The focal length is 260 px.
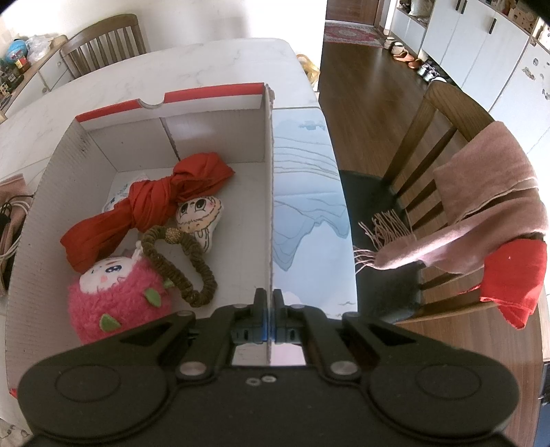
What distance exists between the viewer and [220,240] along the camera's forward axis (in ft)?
0.779

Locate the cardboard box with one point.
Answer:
[267, 192]

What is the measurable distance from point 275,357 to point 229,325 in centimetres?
11.9

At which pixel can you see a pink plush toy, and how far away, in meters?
(116, 303), 0.155 meters

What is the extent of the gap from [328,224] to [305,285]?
0.065 meters

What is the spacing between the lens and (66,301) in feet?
0.567

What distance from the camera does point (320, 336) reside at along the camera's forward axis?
7.1 centimetres

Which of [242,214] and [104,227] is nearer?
[104,227]

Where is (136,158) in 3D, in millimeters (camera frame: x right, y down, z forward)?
(-154, -88, 254)

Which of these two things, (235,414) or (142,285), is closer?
(235,414)

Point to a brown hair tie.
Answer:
(179, 261)

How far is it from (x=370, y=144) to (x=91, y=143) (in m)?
1.324

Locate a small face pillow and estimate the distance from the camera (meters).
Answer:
[199,216], 0.216 meters

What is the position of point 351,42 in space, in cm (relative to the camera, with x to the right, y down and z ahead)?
(74.2, -178.3, 179.0)

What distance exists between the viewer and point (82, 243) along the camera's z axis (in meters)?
0.174

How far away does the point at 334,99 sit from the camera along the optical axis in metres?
1.412

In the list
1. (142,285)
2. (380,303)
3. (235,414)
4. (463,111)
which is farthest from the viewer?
(380,303)

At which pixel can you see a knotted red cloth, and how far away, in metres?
[151,209], 0.212 metres

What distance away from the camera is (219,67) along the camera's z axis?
1.222 ft

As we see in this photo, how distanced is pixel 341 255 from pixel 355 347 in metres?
0.170

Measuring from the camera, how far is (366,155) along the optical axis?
121.8 centimetres

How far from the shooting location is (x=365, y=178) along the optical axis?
0.644 metres
